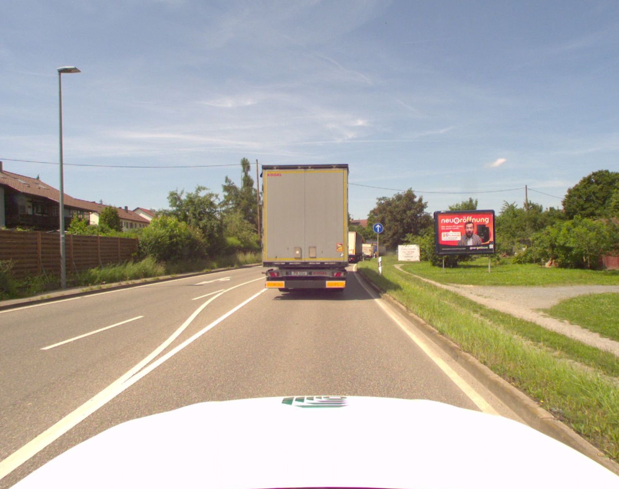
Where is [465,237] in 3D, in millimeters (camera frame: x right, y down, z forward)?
(10058, -402, 25805)

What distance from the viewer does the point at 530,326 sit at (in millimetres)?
9017

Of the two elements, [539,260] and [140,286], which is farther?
[539,260]

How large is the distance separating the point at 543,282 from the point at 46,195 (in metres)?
43.8

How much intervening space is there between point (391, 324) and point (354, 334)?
1.16 meters

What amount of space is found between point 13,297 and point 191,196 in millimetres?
19866

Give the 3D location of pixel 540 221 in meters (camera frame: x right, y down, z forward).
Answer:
(34.00, -3.43, 58.99)

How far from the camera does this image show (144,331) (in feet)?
24.7

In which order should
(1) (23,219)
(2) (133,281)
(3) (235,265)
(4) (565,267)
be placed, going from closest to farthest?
(2) (133,281), (4) (565,267), (3) (235,265), (1) (23,219)

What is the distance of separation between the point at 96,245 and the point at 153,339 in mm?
12849

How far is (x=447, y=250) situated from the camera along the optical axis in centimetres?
2586

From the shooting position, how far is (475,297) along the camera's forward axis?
15.0 m

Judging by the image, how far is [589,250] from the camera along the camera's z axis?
23169mm

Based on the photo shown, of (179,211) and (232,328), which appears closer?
(232,328)

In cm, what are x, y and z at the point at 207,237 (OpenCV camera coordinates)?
(-775, -50, 3011)

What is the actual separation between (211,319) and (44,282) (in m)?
8.75

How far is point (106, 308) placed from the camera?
34.3ft

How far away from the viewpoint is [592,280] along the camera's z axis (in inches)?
814

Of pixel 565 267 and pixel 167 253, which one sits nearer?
pixel 167 253

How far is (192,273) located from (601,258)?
26.9 metres

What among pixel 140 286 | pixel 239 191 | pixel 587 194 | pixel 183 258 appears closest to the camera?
pixel 140 286

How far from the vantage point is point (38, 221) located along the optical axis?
128ft

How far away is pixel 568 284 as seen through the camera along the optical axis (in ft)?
64.7
